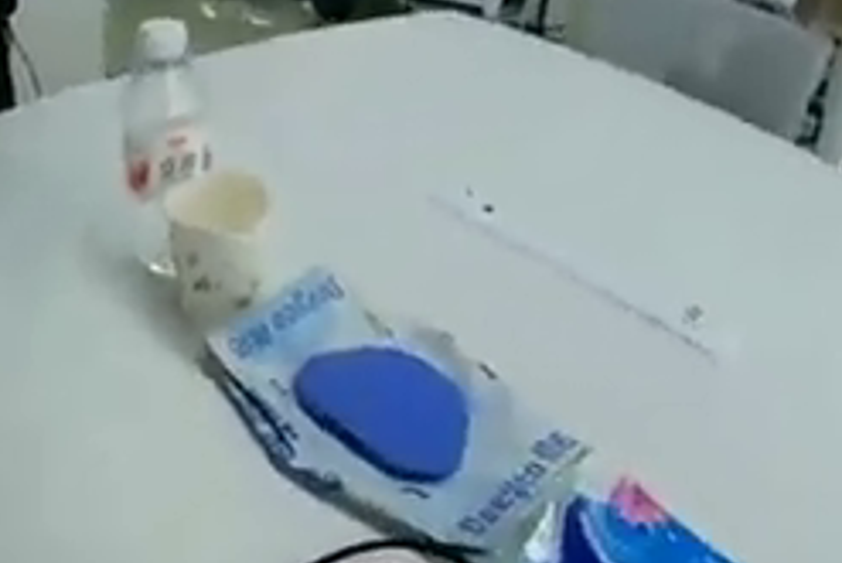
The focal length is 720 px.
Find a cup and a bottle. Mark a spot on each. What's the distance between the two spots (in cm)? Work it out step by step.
Cup: at (213, 209), depth: about 44.3 cm
Bottle: at (161, 114), depth: about 42.6 cm
Difference in the image plane: about 6.8 cm
Depth difference = 44.3 - 42.6 = 1.7 cm
Distance = sqrt(difference in the image plane^2 + depth difference^2) = sqrt(6.8^2 + 1.7^2) = 7.0 cm
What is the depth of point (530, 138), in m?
0.757
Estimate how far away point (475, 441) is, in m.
0.385
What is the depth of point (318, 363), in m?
0.427
